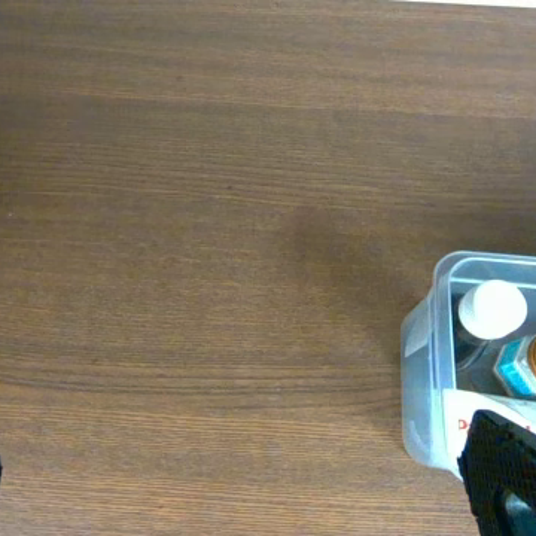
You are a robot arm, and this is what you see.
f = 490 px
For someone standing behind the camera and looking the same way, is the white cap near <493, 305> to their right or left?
right
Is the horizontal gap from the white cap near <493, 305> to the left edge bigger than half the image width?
yes
